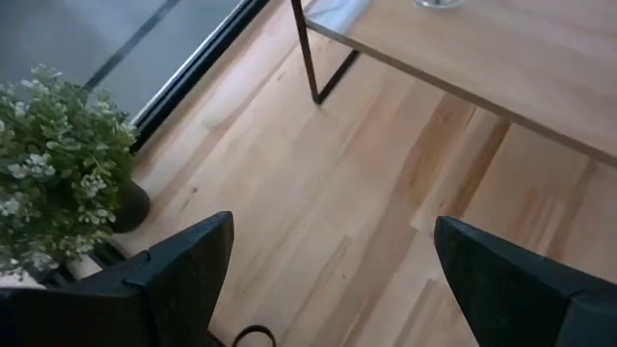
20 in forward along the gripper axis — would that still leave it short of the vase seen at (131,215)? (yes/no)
no

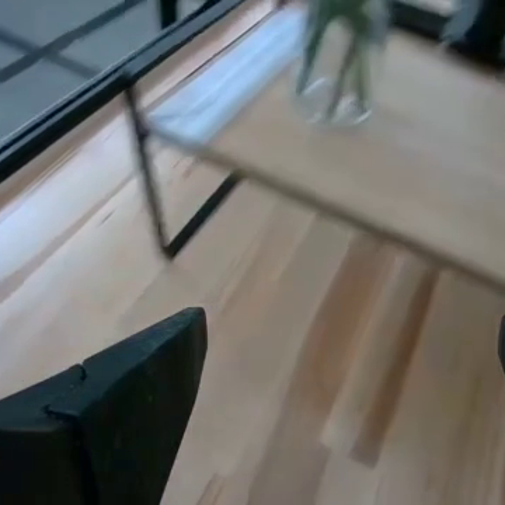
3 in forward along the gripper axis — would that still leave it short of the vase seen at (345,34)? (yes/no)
yes

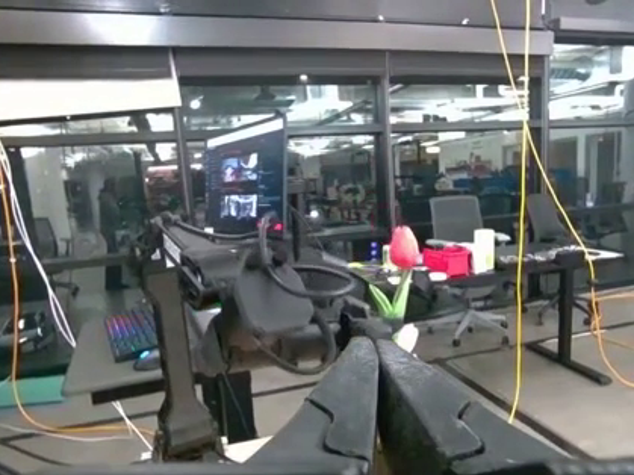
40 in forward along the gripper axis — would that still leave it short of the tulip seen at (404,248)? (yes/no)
no

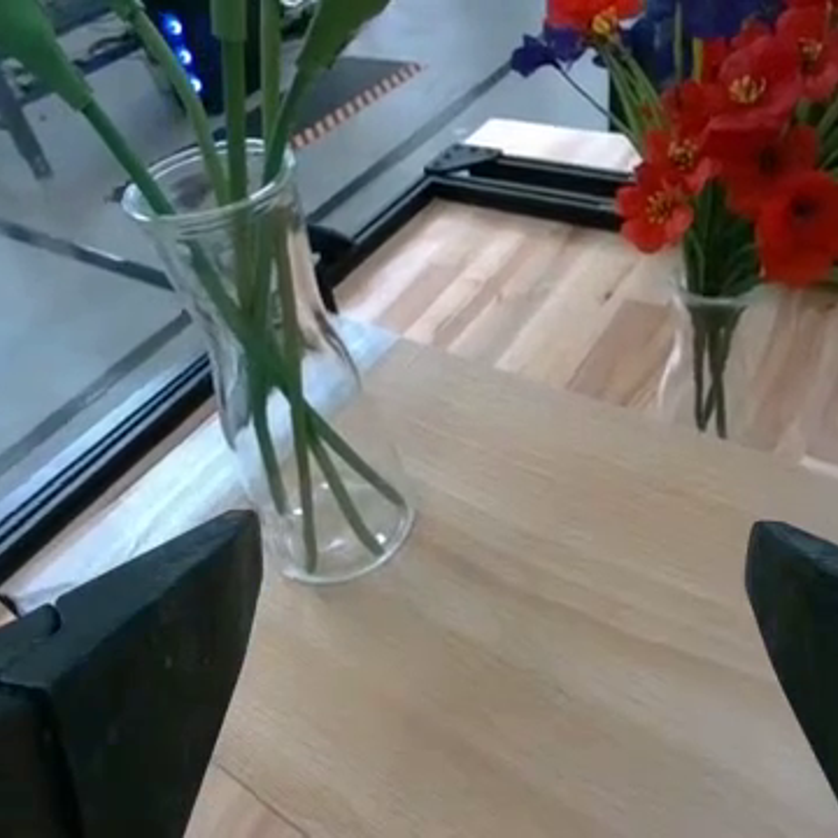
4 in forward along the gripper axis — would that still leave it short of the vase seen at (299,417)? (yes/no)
yes

